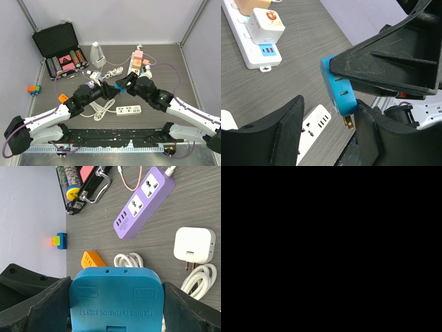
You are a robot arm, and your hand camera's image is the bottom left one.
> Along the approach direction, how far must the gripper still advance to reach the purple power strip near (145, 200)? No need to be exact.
Approx. 26cm.
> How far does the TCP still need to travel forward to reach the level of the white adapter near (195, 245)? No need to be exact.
Looks like 15cm.
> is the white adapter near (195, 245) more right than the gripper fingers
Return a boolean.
true
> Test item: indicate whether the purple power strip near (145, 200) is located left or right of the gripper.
Right, I think.
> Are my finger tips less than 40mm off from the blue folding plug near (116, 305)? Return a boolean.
true
